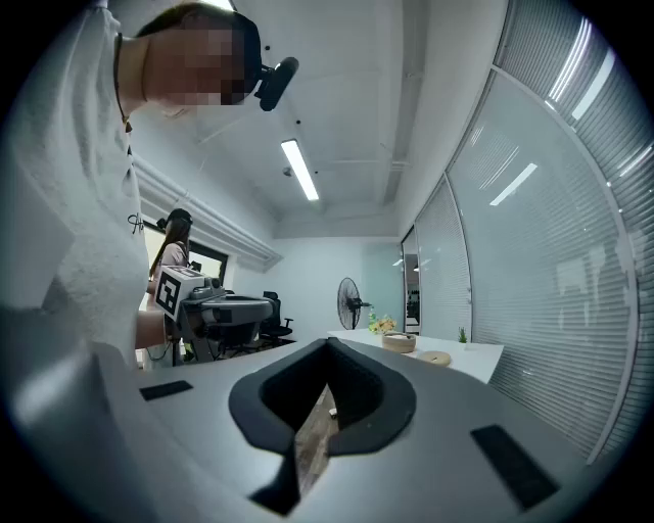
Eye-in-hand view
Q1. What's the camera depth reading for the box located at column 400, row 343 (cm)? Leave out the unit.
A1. 77

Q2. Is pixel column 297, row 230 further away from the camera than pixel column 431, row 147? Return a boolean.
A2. true

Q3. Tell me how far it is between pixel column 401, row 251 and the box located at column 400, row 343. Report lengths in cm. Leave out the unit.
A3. 271

